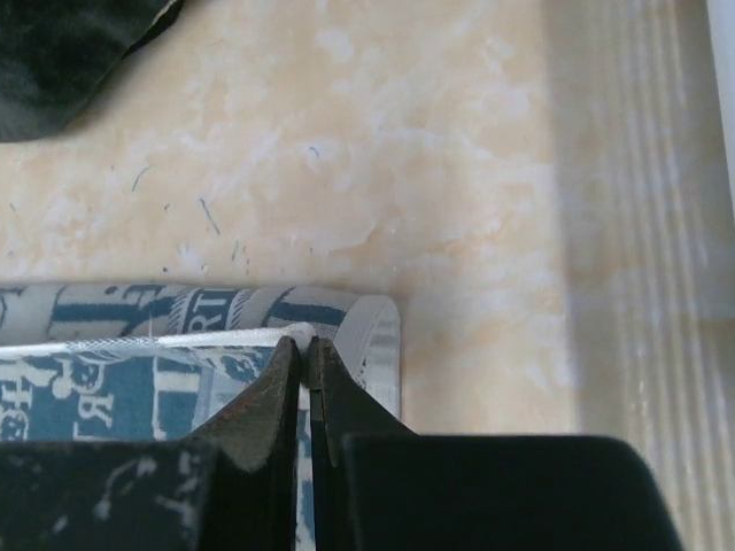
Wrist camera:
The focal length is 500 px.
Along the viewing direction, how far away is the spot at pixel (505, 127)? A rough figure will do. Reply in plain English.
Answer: About 9 in.
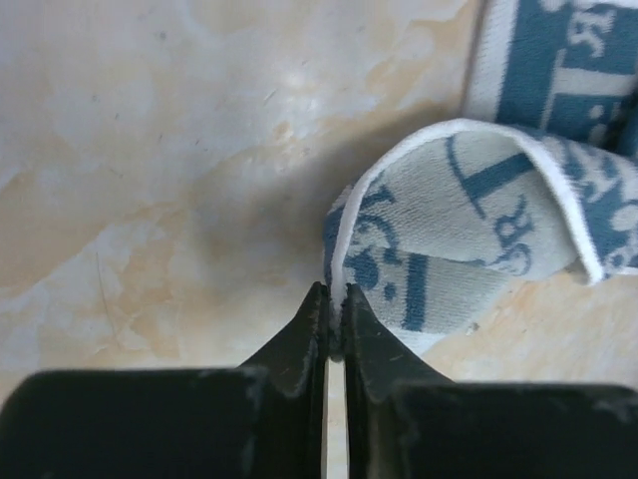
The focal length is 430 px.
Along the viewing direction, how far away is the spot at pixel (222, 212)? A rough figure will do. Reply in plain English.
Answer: About 5 in.
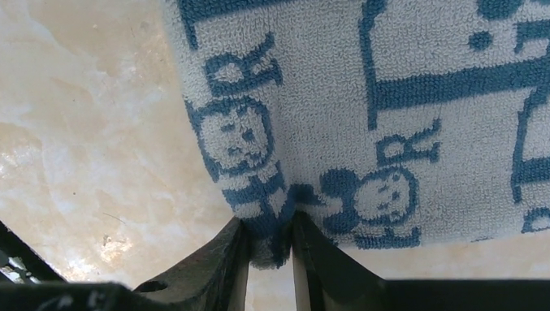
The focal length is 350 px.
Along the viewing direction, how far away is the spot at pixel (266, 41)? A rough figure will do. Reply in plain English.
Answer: About 4 in.
